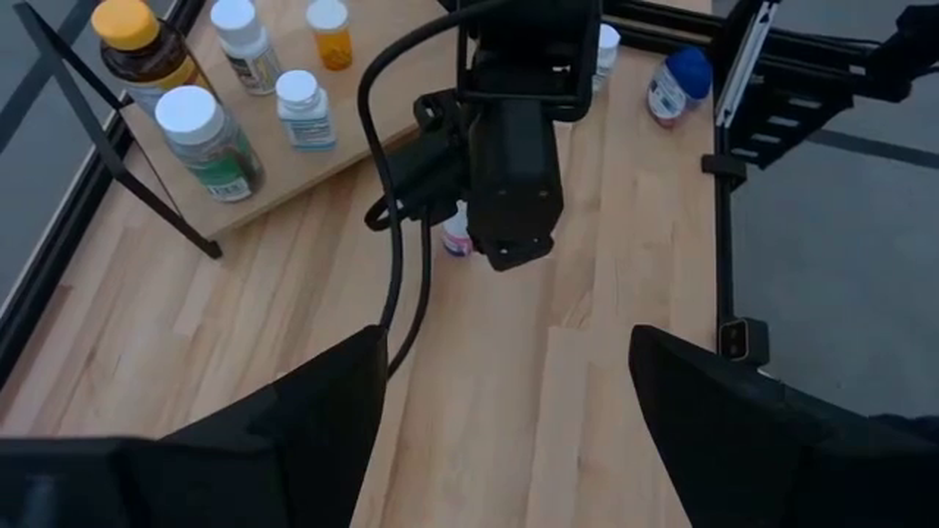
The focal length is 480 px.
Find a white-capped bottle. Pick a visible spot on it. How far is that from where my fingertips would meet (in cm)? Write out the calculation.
Where the fingertips would meet: at (516, 351), depth ≈ 11.0 cm
White-capped bottle: at (304, 115), depth ≈ 47.4 cm
Ahead = object depth - fingertip depth = 47.4 - 11.0 = 36.4 cm
Right of the fingertips ≈ -17.9 cm
Down from the fingertips ≈ -17.3 cm
Distance = sqrt(ahead^2 + right^2 + down^2) = sqrt(36.4^2 + (-17.9)^2 + (-17.3)^2) = 44.1 cm
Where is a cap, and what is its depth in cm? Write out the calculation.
Location: (191, 116)
Edge pixels: (172, 89), (206, 141)
Size in pixels = sqrt((206 - 172)^2 + (141 - 89)^2) = 62 px
True size ≈ 5.4 cm
Distance = focal length * true size / size in pixels = 480 * 5.4 / 62 = 41.8 cm
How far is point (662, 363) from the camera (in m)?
0.092
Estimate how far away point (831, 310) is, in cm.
152.6
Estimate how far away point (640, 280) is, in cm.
56.5
